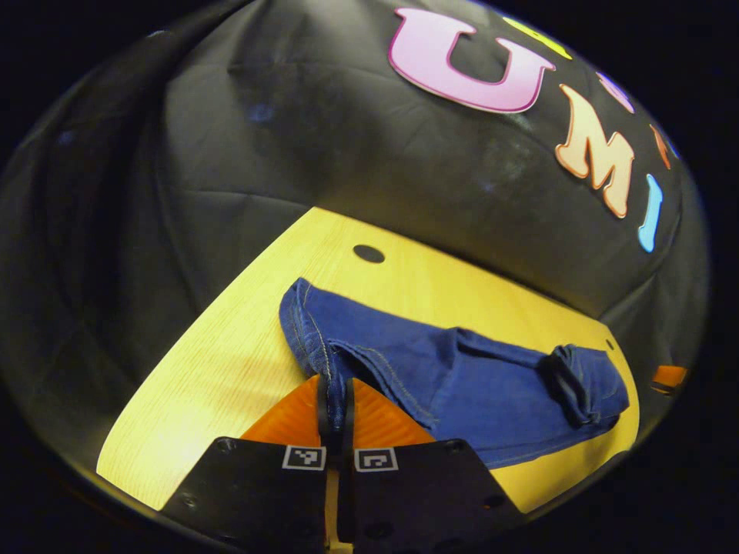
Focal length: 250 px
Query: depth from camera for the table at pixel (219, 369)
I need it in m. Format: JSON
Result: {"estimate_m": 0.166}
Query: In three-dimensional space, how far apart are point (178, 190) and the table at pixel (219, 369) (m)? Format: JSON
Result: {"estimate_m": 0.481}
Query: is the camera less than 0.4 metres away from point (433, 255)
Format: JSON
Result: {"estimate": false}
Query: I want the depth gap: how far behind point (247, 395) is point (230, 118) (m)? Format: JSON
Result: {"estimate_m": 0.179}
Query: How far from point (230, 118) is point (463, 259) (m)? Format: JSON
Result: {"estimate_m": 0.609}
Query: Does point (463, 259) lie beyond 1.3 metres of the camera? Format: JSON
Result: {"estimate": false}
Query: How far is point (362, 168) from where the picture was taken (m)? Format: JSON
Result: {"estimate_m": 0.426}
